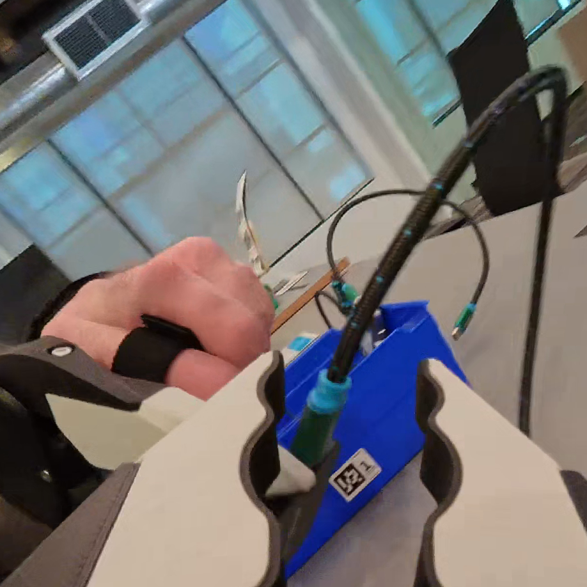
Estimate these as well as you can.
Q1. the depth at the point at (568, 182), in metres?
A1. Around 3.506 m

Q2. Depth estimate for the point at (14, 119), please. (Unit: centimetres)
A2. Around 448.1 cm

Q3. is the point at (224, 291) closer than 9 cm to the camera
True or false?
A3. False

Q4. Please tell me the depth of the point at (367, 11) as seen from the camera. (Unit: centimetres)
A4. Around 567.9 cm

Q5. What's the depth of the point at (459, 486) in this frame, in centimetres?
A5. Around 8.1 cm

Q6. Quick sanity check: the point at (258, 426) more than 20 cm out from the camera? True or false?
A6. False

